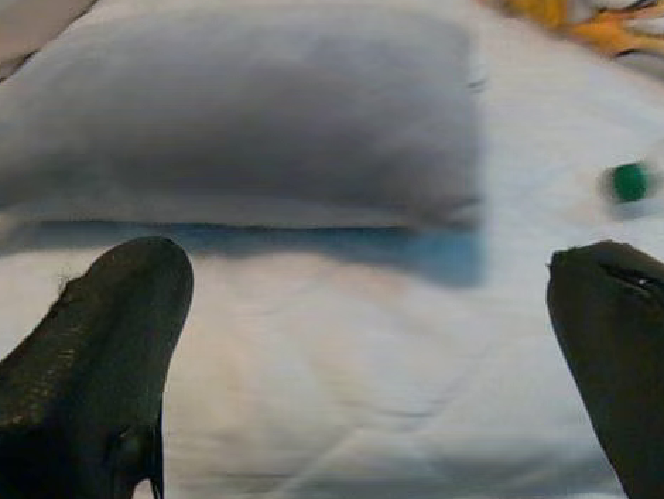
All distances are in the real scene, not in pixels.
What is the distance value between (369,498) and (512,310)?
0.481 feet

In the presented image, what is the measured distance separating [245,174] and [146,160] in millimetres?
68

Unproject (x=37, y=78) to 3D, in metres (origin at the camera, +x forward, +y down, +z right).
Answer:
(0.408, -0.123, -0.213)

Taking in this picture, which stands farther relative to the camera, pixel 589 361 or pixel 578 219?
pixel 578 219

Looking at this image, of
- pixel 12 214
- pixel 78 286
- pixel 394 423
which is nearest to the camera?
pixel 78 286

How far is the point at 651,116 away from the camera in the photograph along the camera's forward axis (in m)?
0.535

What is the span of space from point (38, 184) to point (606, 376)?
1.311 feet

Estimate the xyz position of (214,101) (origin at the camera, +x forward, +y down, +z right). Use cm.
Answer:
(37.1, -9.6, -7.7)

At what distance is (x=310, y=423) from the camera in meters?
0.355

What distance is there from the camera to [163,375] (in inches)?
3.45

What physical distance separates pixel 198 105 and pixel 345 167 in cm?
10.5

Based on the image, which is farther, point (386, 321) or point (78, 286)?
point (386, 321)

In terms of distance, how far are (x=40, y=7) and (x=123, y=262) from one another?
3.266ft

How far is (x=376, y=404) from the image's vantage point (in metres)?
0.352

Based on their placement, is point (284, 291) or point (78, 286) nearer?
point (78, 286)

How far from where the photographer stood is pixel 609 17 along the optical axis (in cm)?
63.2

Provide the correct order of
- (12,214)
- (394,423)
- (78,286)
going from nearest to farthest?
(78,286), (394,423), (12,214)

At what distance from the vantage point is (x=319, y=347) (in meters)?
0.373

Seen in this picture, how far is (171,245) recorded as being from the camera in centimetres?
9.6

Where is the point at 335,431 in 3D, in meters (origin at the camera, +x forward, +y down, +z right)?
(0.352, 0.109, 0.002)

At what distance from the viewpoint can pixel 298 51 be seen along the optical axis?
1.254ft

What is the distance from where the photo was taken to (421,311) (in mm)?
382

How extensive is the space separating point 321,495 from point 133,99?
0.915ft
